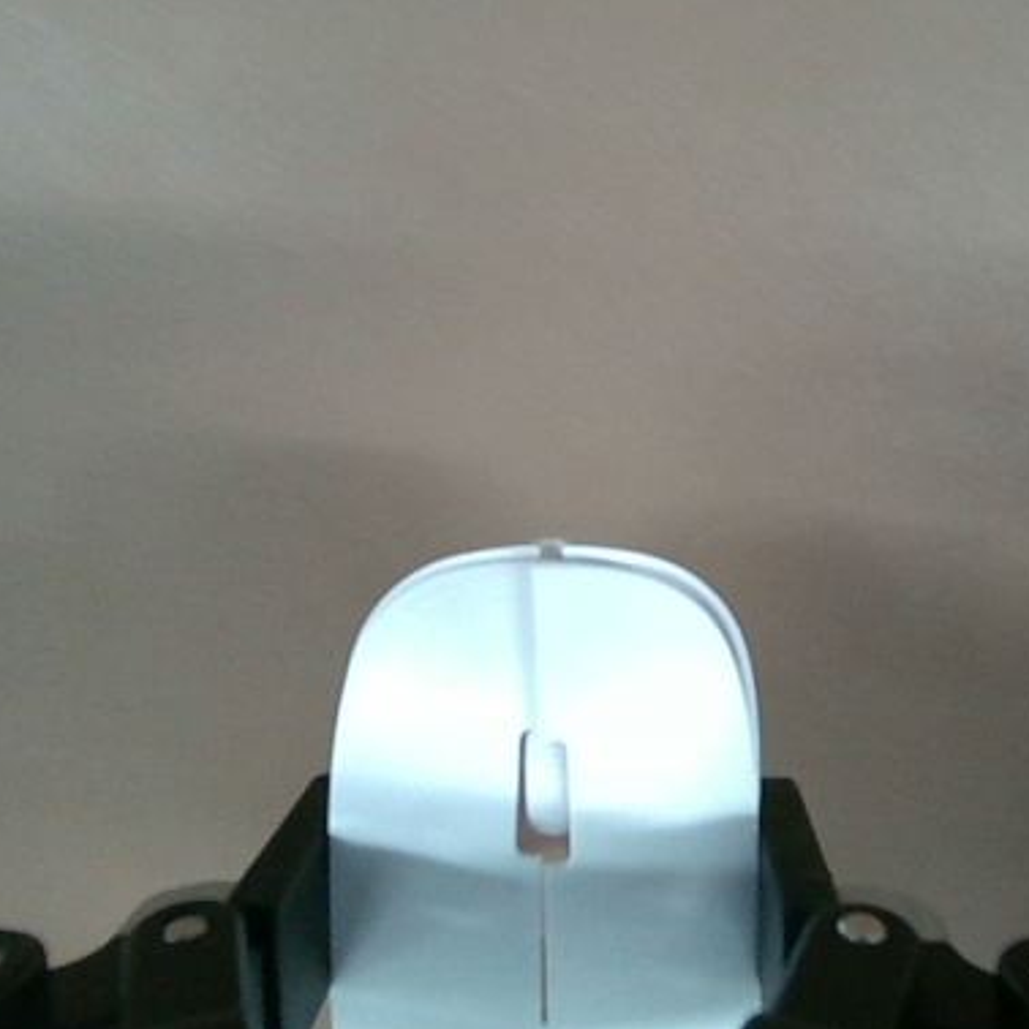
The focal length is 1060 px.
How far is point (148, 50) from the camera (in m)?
0.223
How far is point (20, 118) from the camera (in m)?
0.226
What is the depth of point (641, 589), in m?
0.132
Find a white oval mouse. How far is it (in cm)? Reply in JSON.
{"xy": [545, 752], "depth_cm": 13.1}
